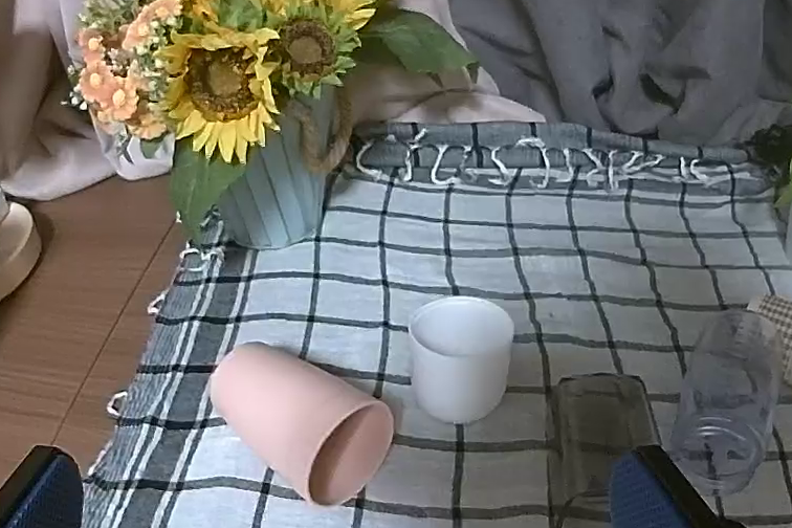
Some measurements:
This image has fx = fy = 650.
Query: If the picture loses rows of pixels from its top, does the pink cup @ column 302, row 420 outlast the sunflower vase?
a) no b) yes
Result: b
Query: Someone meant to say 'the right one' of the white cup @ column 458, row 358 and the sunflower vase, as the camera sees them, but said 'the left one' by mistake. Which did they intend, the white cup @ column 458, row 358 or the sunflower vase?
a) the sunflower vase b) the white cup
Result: b
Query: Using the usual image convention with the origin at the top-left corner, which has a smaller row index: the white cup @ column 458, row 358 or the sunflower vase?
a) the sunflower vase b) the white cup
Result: a
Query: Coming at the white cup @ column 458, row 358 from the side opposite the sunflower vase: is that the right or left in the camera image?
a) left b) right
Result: b
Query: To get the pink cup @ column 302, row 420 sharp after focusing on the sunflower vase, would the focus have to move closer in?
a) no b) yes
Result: b
